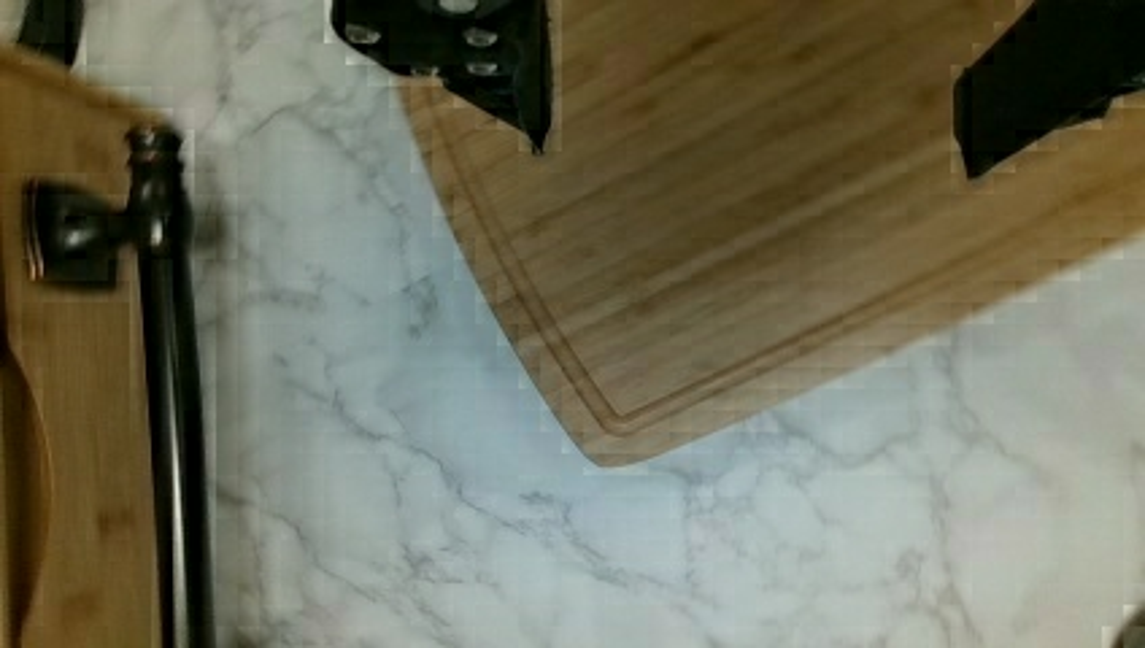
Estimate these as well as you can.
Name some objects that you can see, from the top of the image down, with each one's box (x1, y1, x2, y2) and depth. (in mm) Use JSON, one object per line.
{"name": "wooden cutting board", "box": [405, 0, 1145, 464], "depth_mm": 394}
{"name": "wooden cutting board", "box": [0, 49, 159, 648], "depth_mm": 366}

